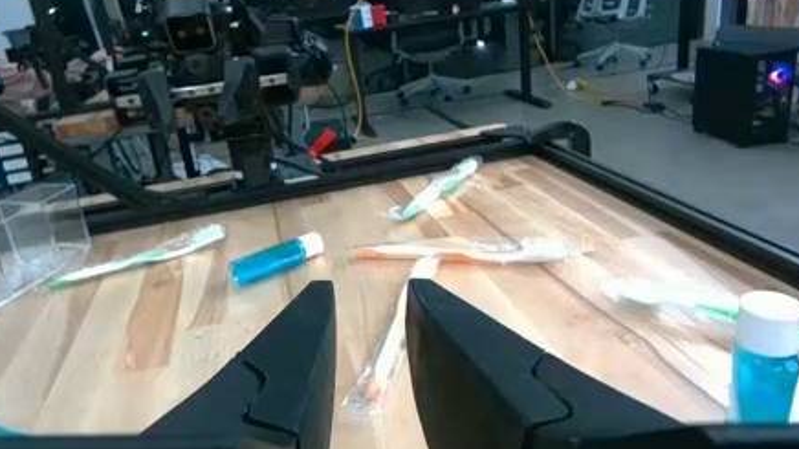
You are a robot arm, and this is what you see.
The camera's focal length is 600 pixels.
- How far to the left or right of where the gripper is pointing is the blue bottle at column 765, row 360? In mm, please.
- I'd say 172 millimetres to the right.
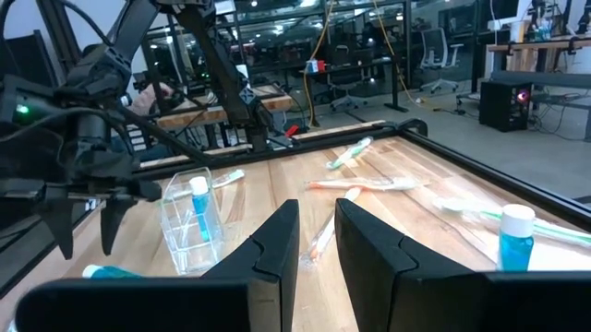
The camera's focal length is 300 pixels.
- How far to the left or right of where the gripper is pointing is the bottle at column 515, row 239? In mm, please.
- I'd say 172 millimetres to the right.
